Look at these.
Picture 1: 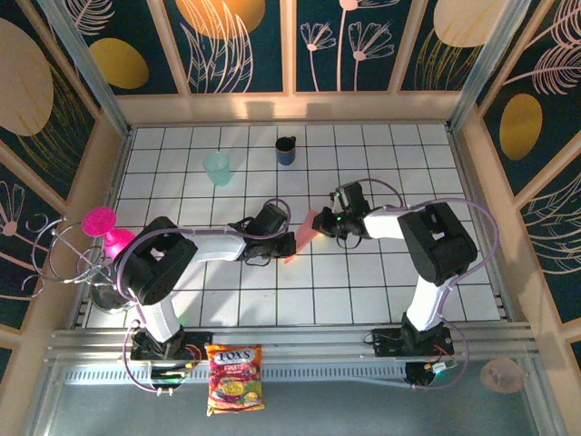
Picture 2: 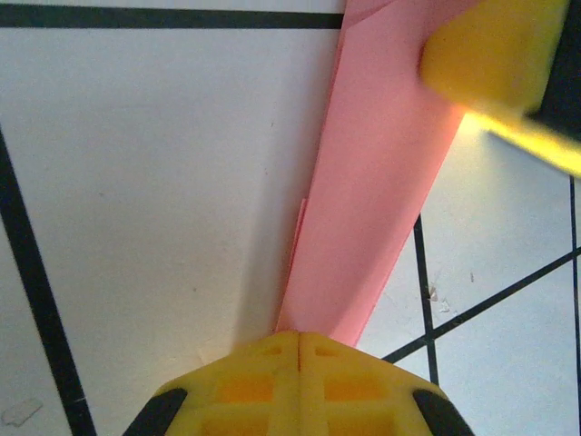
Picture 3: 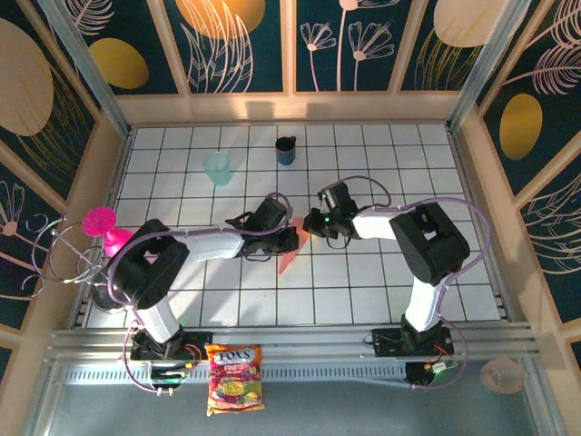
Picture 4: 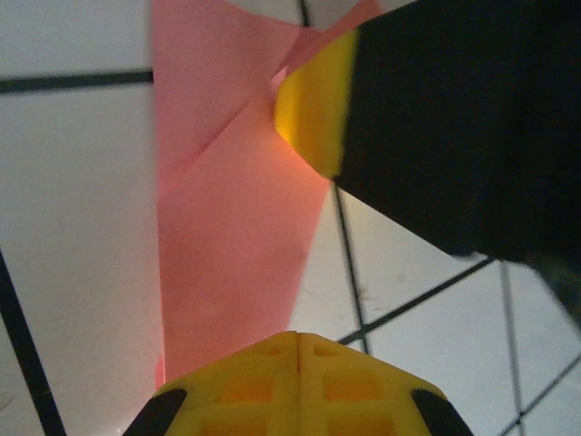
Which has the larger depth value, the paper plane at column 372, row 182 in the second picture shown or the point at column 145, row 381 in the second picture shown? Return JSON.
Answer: {"estimate": "paper plane at column 372, row 182 in the second picture shown"}
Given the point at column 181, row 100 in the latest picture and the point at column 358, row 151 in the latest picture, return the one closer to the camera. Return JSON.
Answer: {"estimate": "point at column 358, row 151 in the latest picture"}
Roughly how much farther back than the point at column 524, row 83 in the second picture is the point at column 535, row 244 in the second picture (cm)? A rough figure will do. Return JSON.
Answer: {"estimate_cm": 7}
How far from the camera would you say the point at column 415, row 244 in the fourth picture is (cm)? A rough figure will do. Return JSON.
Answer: {"estimate_cm": 15}
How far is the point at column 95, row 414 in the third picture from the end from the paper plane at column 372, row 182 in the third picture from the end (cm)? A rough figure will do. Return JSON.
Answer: {"estimate_cm": 9}
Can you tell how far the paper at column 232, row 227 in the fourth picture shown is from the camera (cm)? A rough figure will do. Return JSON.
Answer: {"estimate_cm": 11}
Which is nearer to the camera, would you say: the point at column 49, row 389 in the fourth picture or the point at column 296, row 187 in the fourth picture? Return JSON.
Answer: {"estimate": "point at column 49, row 389 in the fourth picture"}
